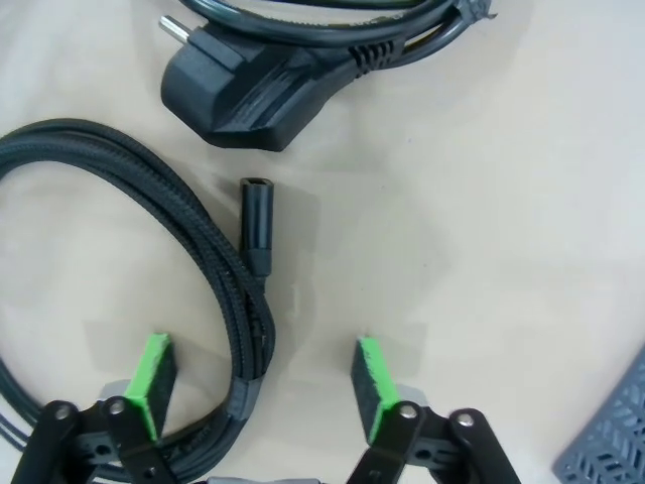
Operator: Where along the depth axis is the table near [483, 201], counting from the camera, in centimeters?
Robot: That's 14.0 cm.
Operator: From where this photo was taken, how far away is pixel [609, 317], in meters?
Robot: About 0.176 m.
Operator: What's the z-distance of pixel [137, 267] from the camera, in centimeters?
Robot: 12.7 cm from the camera.
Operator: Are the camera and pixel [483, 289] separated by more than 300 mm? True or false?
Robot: false
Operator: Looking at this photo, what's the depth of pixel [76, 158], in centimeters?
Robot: It's about 10.6 cm away.
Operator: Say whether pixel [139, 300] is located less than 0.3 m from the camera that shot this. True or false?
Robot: true
